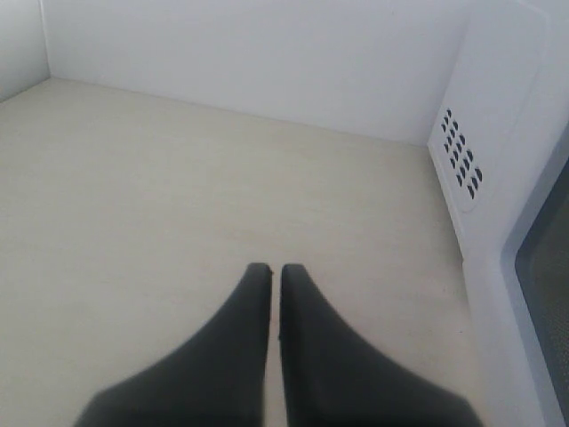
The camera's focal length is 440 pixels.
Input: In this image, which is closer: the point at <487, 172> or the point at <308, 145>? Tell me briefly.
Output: The point at <487, 172> is nearer the lens.
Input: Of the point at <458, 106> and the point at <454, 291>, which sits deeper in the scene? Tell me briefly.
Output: The point at <458, 106> is the farther one.
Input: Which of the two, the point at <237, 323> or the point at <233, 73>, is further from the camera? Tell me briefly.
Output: The point at <233, 73> lies farther out.
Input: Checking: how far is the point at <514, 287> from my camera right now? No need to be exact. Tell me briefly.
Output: The camera is 31 cm from the point at <514, 287>.
